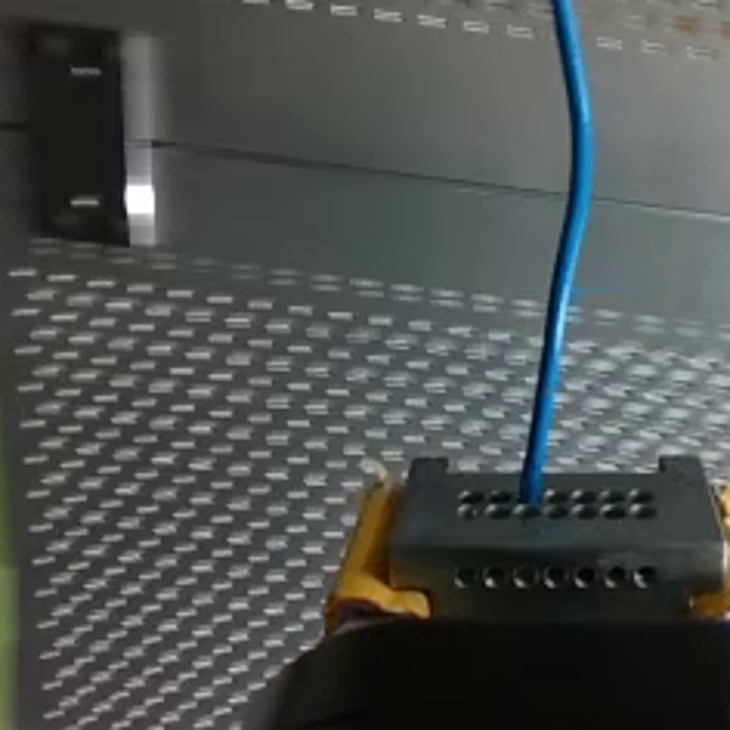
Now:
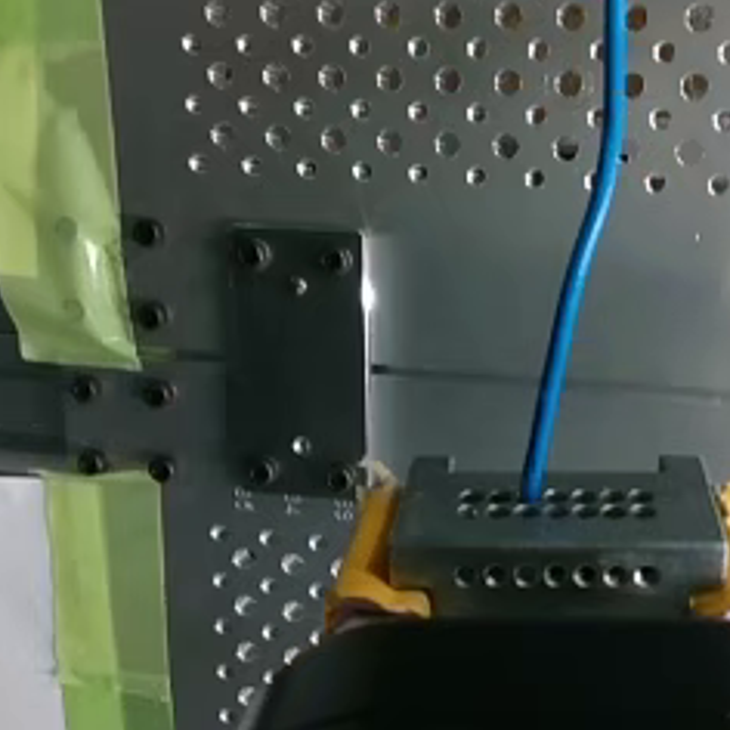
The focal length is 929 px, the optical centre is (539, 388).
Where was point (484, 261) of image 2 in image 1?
[224, 55]
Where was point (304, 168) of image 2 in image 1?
out of view
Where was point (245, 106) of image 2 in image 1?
out of view
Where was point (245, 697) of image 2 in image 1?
[50, 404]
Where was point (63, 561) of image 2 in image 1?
out of view
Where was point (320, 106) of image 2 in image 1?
out of view
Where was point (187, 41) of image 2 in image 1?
out of view
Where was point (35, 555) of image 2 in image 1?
out of view
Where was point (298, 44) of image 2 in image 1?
out of view
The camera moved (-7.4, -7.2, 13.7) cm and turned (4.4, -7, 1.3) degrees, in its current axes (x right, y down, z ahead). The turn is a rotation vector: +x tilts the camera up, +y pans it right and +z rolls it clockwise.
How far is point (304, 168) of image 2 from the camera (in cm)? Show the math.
Match in image 1: out of view, so can't triangulate
Estimated depth ~ 32.4 cm
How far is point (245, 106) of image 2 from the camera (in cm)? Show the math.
Match in image 1: out of view, so can't triangulate
Estimated depth ~ 32.1 cm
